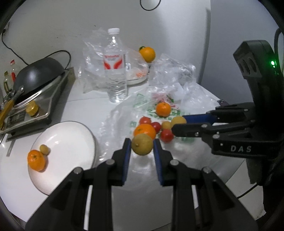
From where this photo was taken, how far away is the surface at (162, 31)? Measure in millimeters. It's roughly 538 millimeters from the lens.
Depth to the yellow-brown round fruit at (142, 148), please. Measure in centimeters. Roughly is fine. Around 11 centimeters.
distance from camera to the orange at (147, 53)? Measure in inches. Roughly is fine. Its depth is about 20 inches.
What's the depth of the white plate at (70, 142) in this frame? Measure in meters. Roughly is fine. About 0.20 meters.
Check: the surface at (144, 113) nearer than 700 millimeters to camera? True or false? True
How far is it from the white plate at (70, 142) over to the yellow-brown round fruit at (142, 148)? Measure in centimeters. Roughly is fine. About 19 centimeters, straight-line.
